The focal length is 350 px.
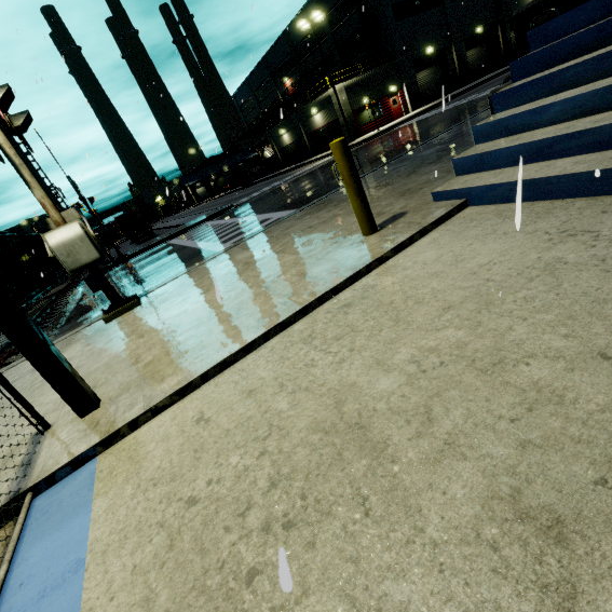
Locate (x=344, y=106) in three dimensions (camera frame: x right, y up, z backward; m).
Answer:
(3.54, 18.30, -31.27)

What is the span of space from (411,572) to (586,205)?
3.21m

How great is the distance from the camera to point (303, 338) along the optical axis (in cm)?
298

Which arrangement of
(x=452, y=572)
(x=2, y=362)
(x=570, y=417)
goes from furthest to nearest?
1. (x=2, y=362)
2. (x=570, y=417)
3. (x=452, y=572)

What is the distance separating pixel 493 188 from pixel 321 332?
2.57 m

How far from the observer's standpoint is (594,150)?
324 centimetres

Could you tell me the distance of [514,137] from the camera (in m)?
4.11

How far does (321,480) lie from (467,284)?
181 cm

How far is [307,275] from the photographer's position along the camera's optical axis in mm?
4053

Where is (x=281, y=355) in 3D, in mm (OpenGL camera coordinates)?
(-208, -410, -2881)

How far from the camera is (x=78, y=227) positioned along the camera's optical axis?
5.72 m

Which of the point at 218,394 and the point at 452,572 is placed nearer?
the point at 452,572

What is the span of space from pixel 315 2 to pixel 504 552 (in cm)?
4943

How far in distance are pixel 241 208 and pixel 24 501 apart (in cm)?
1938

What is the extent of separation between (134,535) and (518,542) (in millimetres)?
1820

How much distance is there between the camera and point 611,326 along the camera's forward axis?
1734mm

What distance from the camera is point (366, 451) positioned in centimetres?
171

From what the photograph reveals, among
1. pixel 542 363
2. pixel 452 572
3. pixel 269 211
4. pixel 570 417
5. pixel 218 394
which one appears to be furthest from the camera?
pixel 269 211

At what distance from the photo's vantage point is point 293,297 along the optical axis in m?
3.64

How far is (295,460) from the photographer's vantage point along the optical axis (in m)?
1.85

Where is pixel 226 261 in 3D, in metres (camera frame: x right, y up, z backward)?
(-1.58, 0.88, -6.82)

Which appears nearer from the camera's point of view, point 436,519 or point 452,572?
point 452,572

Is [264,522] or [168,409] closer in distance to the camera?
[264,522]
